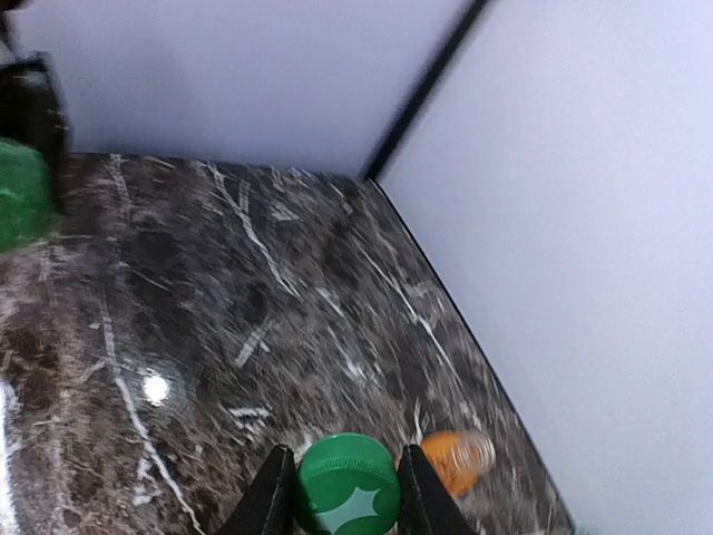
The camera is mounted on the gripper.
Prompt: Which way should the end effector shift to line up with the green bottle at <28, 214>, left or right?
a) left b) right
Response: a) left

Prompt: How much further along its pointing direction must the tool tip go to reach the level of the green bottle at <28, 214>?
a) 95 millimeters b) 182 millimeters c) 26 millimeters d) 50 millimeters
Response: a) 95 millimeters

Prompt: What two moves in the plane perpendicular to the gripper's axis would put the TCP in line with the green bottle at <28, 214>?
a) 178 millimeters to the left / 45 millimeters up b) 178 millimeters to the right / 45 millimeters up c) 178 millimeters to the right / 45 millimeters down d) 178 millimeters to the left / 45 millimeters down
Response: a) 178 millimeters to the left / 45 millimeters up

